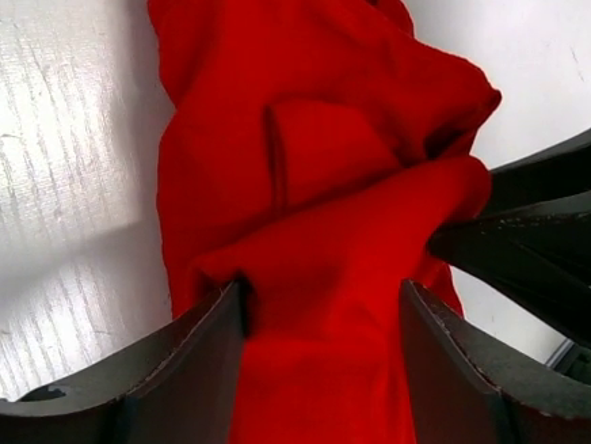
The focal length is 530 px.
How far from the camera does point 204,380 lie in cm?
10.0

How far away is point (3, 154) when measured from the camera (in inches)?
5.84

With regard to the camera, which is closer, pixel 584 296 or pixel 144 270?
pixel 144 270

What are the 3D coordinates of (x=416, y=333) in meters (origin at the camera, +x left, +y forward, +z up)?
(-0.027, 0.121, -0.026)

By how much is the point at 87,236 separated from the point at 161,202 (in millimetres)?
25

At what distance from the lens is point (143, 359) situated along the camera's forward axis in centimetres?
9.0

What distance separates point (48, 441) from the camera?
0.154 feet

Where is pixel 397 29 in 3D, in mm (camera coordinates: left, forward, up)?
(-41, 218, 79)

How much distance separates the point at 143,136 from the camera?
176 mm

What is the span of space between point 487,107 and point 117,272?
17.5cm

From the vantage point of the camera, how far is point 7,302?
15.4 cm

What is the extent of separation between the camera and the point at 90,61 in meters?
0.161

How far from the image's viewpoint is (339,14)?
190 mm

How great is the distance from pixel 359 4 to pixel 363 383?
0.477 ft

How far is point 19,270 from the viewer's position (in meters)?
0.155

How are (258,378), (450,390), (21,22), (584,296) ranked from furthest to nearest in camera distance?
(584,296)
(258,378)
(21,22)
(450,390)

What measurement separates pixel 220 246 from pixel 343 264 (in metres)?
0.041

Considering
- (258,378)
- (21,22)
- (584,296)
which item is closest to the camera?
(21,22)

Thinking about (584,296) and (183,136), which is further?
(584,296)

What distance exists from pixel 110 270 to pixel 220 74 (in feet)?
0.236

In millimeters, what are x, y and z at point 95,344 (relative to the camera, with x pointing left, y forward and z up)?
(66, 173, -40)

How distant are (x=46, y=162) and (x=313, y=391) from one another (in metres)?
0.115

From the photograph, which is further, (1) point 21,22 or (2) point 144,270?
(2) point 144,270
